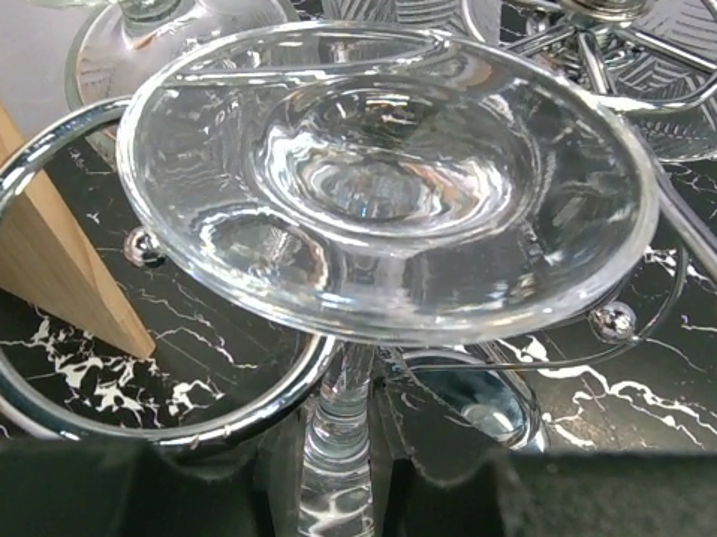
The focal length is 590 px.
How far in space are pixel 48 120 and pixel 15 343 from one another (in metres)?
0.249

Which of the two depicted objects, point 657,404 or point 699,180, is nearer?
point 657,404

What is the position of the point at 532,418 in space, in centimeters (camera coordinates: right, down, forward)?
(11.9, 10.3, 40.1)

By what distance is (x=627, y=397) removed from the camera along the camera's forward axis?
16.21 inches

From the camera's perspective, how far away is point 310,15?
68.0 centimetres

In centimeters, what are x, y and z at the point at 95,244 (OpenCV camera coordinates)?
(-22.6, -2.1, 49.4)

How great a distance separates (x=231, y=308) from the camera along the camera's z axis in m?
0.458

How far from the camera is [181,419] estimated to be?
15.99 inches

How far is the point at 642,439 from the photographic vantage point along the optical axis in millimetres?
394

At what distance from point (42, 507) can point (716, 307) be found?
51.2cm

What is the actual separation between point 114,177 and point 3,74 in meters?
0.131

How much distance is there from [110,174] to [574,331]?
429 millimetres

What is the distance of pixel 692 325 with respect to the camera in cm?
44.2

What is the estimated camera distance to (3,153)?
25.7 centimetres

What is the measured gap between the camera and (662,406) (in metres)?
0.407

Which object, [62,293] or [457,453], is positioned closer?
[457,453]

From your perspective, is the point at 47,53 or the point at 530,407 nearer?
the point at 530,407
